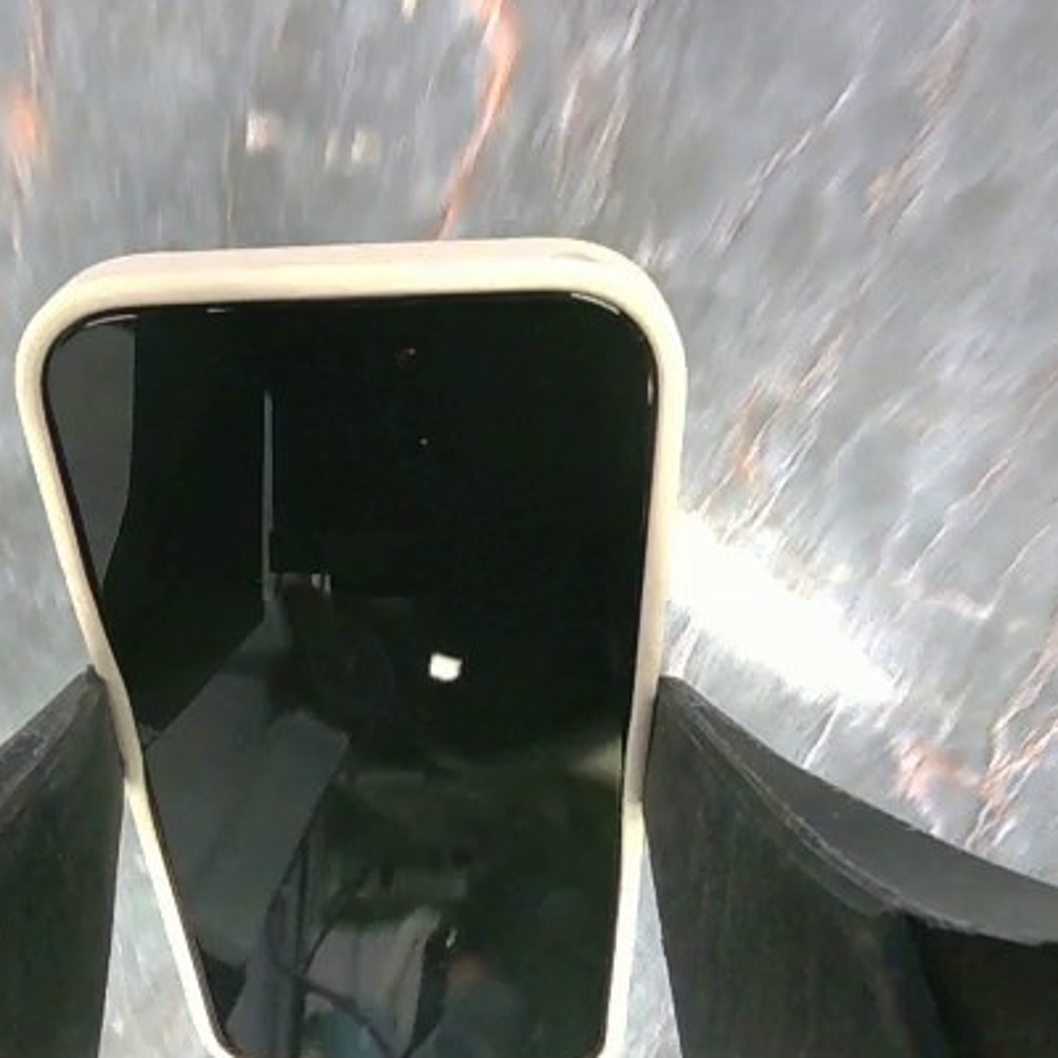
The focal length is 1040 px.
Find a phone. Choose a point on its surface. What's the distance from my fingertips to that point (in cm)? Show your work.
Where the fingertips would meet: at (397, 706), depth: about 14.9 cm
Phone: at (358, 480), depth: about 12.5 cm
Ahead = object depth - fingertip depth = 12.5 - 14.9 = -2.4 cm
Right of the fingertips: about -0.4 cm
Down from the fingertips: about -3.0 cm
Distance = sqrt(ahead^2 + right^2 + down^2) = sqrt((-2.4)^2 + (-0.4)^2 + (-3.0)^2) = 3.9 cm
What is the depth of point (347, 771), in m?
0.148
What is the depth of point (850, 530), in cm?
24.0
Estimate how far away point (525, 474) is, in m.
0.123
